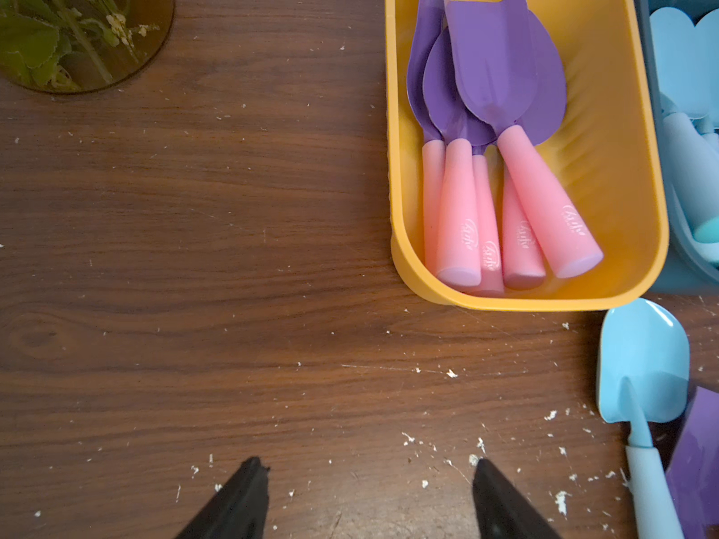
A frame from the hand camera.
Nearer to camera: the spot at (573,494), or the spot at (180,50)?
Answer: The spot at (573,494).
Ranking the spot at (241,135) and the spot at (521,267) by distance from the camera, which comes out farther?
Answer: The spot at (241,135).
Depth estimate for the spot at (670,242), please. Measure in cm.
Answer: 18.3 cm.
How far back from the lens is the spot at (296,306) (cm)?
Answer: 21.3 cm.
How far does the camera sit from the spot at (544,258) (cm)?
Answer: 19.5 cm.
